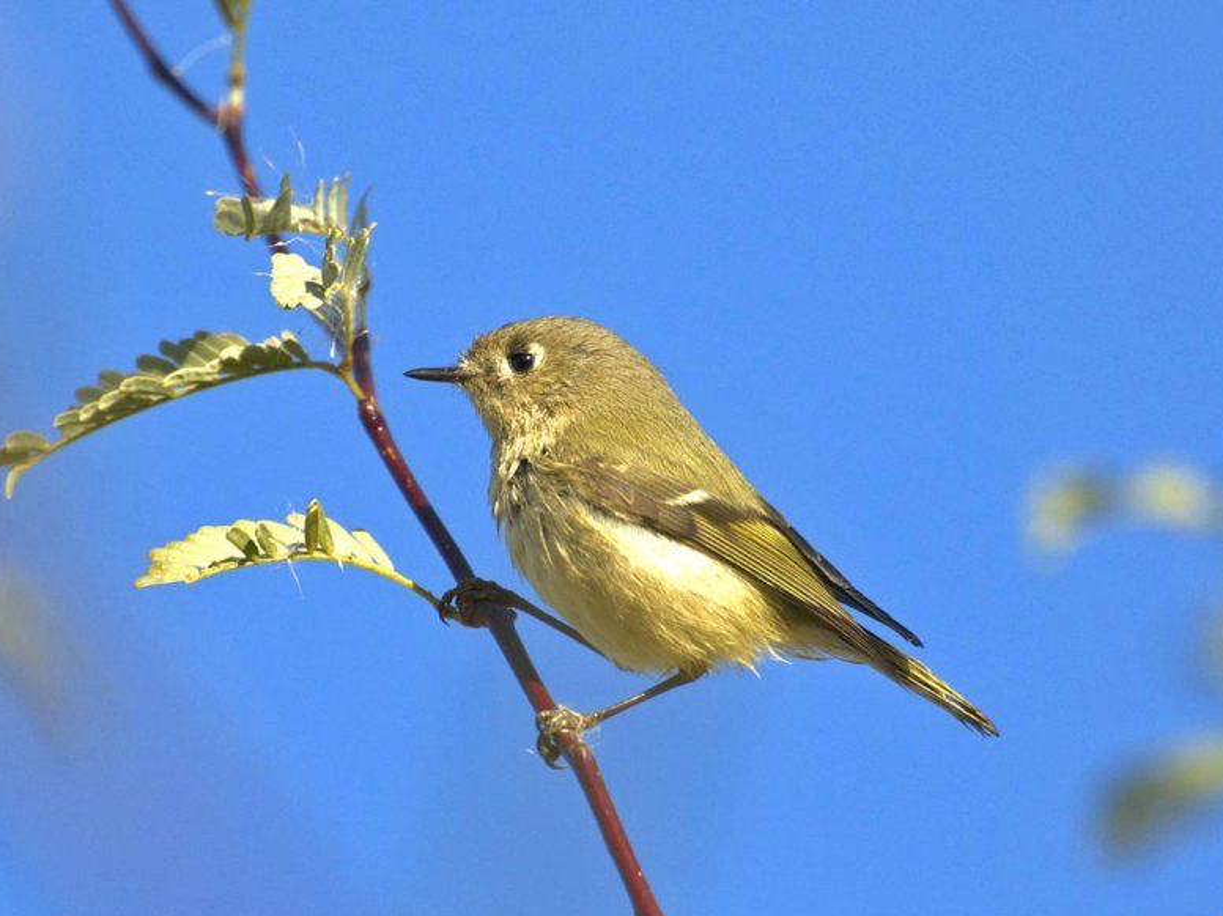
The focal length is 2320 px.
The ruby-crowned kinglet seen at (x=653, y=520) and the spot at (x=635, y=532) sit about 0.2 inches from each other.
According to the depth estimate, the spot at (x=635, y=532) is 12.7 inches from the camera.
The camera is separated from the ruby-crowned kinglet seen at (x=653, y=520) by 12.9 inches.
